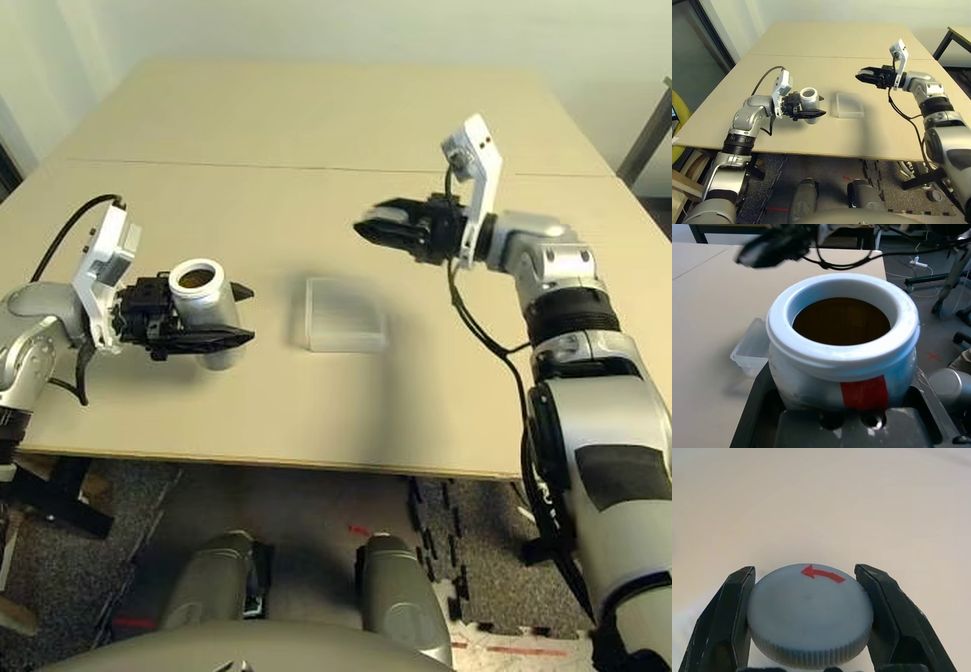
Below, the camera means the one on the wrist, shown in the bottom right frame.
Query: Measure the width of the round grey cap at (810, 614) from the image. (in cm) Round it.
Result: around 5 cm
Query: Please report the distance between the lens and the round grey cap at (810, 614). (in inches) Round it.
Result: around 4 in
